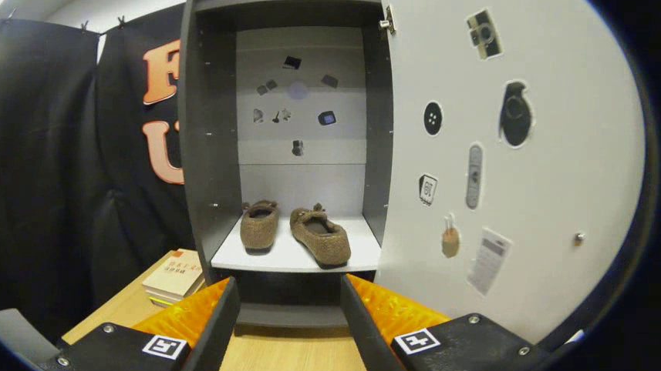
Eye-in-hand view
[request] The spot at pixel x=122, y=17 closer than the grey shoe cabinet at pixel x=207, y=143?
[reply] No.
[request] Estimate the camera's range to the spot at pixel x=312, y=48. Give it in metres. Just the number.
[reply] 0.575
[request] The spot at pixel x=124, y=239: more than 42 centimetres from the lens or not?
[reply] Yes.
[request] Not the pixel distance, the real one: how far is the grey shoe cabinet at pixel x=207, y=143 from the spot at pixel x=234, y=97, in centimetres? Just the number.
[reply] 22.1
